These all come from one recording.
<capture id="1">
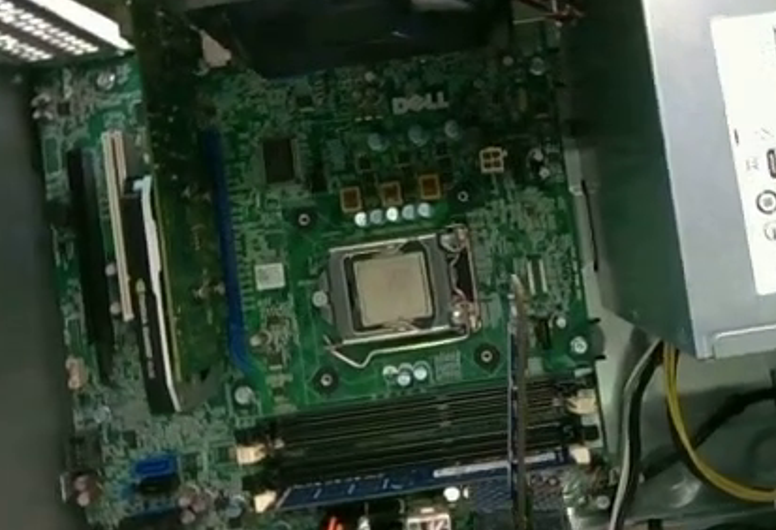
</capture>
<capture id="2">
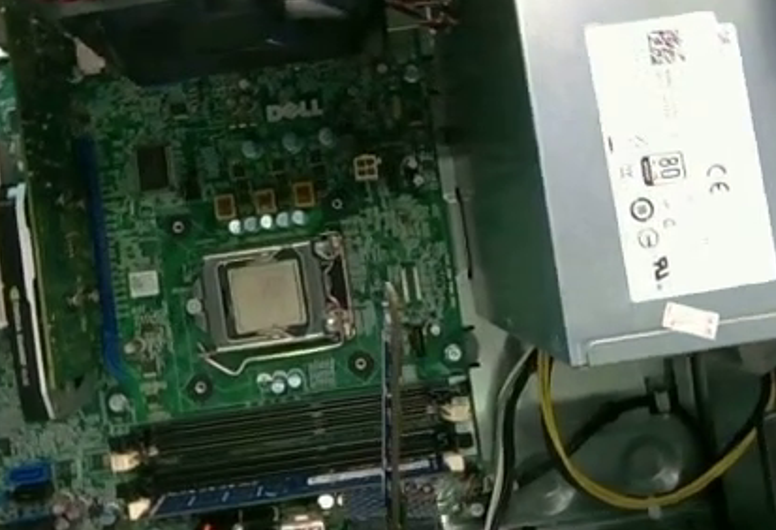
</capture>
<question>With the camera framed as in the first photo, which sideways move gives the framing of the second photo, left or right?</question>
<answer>Right</answer>
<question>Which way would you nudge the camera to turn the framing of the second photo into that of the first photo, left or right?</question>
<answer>Left</answer>
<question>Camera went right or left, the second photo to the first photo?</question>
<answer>Left</answer>
